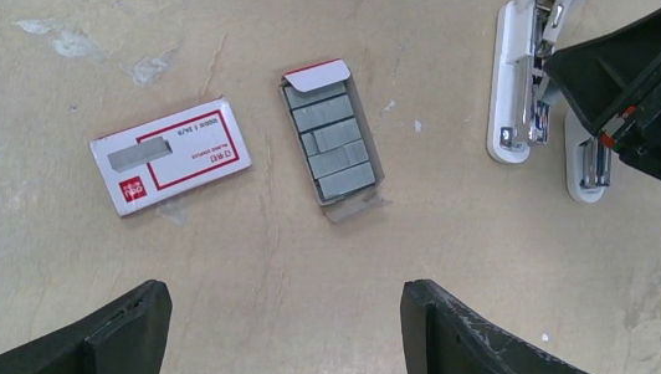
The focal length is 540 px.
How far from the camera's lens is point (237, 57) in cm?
28.5

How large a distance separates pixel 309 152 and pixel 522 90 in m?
0.143

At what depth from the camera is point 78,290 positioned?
248 millimetres

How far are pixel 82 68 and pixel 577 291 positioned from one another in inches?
13.11

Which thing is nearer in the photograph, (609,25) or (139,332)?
(139,332)

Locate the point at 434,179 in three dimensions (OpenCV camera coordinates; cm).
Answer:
(6.3, -0.4, 32.6)

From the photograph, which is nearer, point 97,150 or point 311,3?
point 97,150

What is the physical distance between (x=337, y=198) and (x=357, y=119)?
45 millimetres

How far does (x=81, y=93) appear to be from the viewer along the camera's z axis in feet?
0.835

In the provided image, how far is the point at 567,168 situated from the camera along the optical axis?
0.366 meters

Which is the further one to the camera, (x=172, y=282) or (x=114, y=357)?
(x=172, y=282)

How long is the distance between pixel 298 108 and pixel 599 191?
0.219m

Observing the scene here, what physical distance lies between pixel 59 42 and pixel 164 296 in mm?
171

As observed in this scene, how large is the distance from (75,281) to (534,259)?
0.275 m

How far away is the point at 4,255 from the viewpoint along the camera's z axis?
0.778 feet

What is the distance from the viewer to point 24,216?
241 millimetres

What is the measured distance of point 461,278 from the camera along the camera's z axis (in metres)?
0.329

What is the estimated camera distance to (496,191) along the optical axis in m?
0.343

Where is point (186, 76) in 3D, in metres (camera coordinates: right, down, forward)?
(-0.074, -0.057, 0.274)

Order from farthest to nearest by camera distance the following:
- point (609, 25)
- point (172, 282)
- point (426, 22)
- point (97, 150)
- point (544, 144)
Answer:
1. point (609, 25)
2. point (544, 144)
3. point (426, 22)
4. point (172, 282)
5. point (97, 150)

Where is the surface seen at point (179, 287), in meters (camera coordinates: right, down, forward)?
(-0.076, 0.051, 0.266)

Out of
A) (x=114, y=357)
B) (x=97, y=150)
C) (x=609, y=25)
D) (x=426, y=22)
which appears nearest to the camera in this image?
(x=114, y=357)

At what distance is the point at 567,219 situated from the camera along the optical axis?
364 millimetres
